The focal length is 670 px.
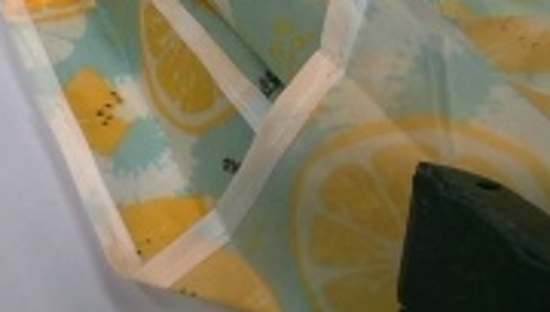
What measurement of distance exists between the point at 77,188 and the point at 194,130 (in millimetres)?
32

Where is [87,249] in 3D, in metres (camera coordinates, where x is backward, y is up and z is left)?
(-0.156, -0.023, 0.046)

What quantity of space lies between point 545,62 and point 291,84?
0.245 feet

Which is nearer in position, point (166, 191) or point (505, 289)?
point (505, 289)

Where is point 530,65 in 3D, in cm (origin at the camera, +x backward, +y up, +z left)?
(-17.6, 2.2, -6.0)

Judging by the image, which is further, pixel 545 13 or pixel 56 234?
pixel 545 13

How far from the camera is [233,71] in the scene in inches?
6.02

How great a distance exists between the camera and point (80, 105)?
17.5cm

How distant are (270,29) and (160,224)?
0.053 meters

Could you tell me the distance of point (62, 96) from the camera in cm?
17.4

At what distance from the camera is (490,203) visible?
89 millimetres

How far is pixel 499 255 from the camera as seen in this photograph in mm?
83

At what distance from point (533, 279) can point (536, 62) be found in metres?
0.110

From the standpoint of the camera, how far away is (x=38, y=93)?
0.567 feet

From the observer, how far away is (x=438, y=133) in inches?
4.76

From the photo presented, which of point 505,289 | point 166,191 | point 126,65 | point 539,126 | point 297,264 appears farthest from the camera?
point 126,65

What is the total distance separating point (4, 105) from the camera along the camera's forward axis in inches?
7.06

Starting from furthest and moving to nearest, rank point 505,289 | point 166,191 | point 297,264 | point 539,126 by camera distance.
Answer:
1. point 166,191
2. point 297,264
3. point 539,126
4. point 505,289

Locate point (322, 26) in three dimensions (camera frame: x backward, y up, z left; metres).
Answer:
(-0.132, 0.025, -0.008)

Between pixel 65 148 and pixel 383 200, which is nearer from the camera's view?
pixel 383 200

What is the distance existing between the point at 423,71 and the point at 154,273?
0.069 meters

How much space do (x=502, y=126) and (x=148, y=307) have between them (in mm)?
82

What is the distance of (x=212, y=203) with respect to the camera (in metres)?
0.160
